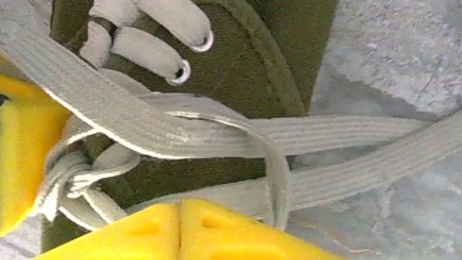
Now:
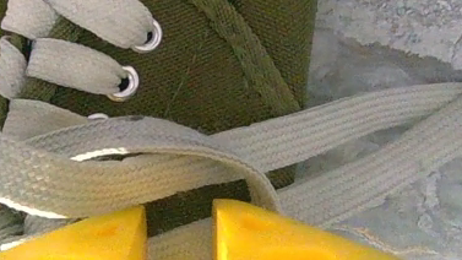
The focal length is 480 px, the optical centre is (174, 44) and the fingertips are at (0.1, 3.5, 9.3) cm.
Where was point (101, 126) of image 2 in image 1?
[173, 97]
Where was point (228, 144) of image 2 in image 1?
[255, 130]
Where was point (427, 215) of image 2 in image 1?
[380, 223]
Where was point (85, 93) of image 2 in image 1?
[152, 74]
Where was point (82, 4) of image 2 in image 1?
[163, 7]
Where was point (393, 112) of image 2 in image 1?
[370, 133]
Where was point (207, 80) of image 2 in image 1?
[241, 81]
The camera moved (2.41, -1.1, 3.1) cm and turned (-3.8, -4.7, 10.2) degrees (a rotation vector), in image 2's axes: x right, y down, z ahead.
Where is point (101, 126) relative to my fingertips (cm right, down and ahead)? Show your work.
Same point in image 1: (173, 97)
Lens distortion: small
Without the rotation = (173, 97) rotated by (3.8, 4.7, -10.2) degrees = (219, 61)
Shift in x = 219 − 101 = 118 px
Pixels from centre = 219 − 174 = 45 px
Depth = (focal length × move right − pixels from centre × move ahead) / shift = (480 × 2.41 − 45 × 3.1) / 118 = (1156.8 − 139.5) / 118 = 1017.3 / 118 = 8.6 cm
Right of the camera = (x − centre x) × depth / focal length = (101 − 174) × 8.6 / 480 = -1.3 cm
Down from the camera = (y − centre y) × depth / focal length = (126 − 44) × 8.6 / 480 = 1.5 cm
From the fingertips = (right, down, depth) − fingertips = (-1.3, 1.5, 8.6) − (0.1, 3.5, 9.3) = (-1.4, -2.0, -0.7) cm
If I closed now, would that point be between the fingertips? no
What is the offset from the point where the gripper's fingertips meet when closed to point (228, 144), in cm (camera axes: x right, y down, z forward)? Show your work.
Same point in image 1: (255, 130)
Lens distortion: small
Without the rotation = (255, 130) rotated by (3.8, 4.7, -10.2) degrees = (306, 80)
Shift in x = 306 − 228 = 78 px
Pixels from centre = 306 − 174 = 132 px
Depth = (focal length × move right − pixels from centre × move ahead) / shift = (480 × 2.41 − 132 × 3.1) / 78 = (1156.8 − 409.2) / 78 = 747.6 / 78 = 9.6 cm
Right of the camera = (x − centre x) × depth / focal length = (228 − 174) × 9.6 / 480 = 1.1 cm
Down from the camera = (y − centre y) × depth / focal length = (144 − 44) × 9.6 / 480 = 2.0 cm
From the fingertips = (right, down, depth) − fingertips = (1.1, 2.0, 9.6) − (0.1, 3.5, 9.3) = (1.0, -1.5, 0.3) cm
If I closed now, would that point be between the fingertips? maybe
